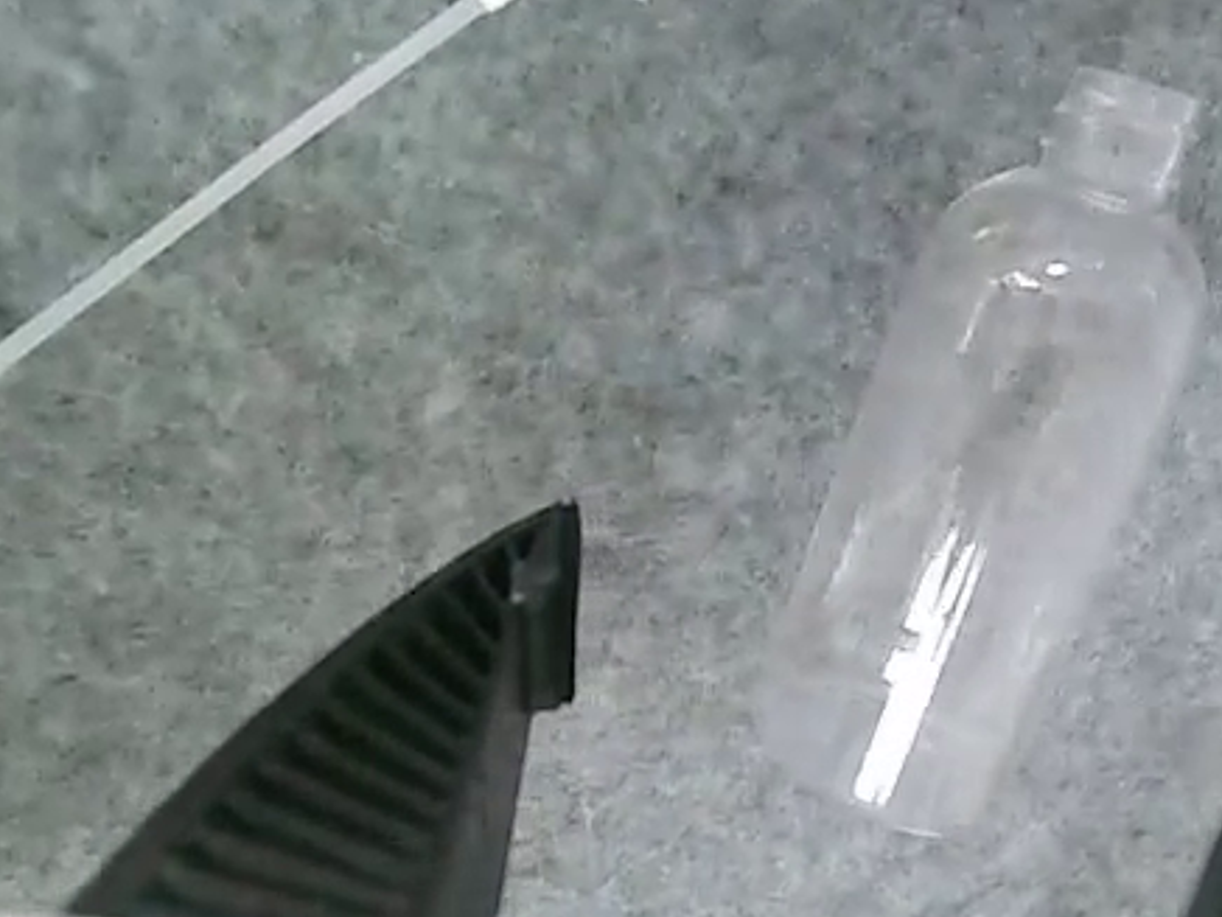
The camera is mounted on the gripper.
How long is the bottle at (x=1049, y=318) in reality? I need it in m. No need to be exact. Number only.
0.14
